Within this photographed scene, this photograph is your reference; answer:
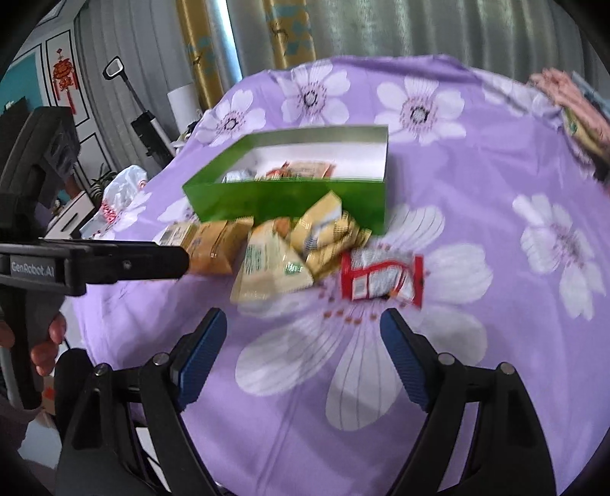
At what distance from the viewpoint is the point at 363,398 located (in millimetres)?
136

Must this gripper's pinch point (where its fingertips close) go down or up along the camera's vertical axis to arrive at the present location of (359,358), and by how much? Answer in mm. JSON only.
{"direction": "down", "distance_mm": 46}

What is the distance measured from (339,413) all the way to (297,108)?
684mm

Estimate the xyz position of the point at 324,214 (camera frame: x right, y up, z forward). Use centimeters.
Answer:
(1.7, 3.2, 21.5)

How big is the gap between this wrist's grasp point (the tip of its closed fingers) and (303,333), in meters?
0.063

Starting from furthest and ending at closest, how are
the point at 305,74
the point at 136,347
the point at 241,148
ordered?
the point at 305,74 > the point at 241,148 > the point at 136,347

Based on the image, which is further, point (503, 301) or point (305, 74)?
point (305, 74)

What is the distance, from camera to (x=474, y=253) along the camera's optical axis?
208 mm

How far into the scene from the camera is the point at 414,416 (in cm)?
11.7

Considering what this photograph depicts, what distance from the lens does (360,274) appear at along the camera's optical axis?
204 mm

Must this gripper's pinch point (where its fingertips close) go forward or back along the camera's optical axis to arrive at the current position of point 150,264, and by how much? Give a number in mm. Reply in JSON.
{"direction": "back", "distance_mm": 32}

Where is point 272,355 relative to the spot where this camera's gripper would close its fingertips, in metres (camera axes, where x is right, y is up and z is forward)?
(-0.029, -0.048, 0.043)

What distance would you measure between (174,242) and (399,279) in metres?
0.283

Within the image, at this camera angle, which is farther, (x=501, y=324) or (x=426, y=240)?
(x=426, y=240)

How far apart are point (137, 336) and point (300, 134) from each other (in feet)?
1.308

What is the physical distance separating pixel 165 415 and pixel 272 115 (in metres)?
0.751

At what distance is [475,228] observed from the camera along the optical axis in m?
0.232

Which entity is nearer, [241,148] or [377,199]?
[377,199]

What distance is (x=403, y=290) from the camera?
18.4cm

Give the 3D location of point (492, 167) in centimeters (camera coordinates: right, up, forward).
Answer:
(35.1, 15.5, 31.8)

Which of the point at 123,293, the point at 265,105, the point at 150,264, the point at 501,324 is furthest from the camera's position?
the point at 265,105

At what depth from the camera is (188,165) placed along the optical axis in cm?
54.3

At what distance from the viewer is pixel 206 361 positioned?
8.1 centimetres

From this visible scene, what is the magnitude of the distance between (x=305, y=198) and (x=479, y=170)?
328 mm

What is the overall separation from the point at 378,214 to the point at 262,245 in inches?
4.79

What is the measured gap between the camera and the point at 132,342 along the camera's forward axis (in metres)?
0.191

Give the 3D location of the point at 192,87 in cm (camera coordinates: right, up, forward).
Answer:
(-62.2, 88.0, 94.0)
